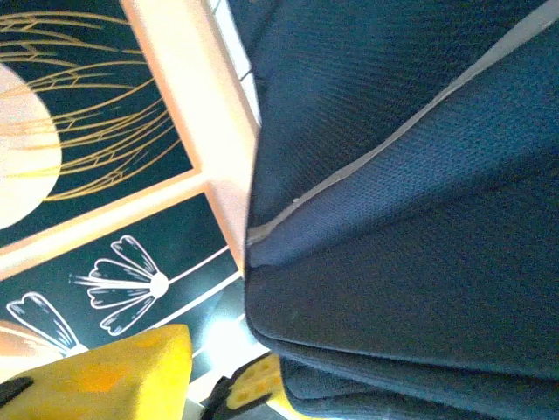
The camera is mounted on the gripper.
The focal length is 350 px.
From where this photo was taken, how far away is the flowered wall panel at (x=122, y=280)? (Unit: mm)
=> It's 559mm away.
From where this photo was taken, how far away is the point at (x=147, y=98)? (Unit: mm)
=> It's 547mm away.
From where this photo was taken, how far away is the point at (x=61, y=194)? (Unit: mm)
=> It's 516mm away.
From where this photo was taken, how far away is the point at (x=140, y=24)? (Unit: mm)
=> It's 531mm away.
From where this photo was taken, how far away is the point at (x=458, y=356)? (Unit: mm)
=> It's 71mm away.
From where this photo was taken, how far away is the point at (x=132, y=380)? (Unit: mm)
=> It's 64mm away.
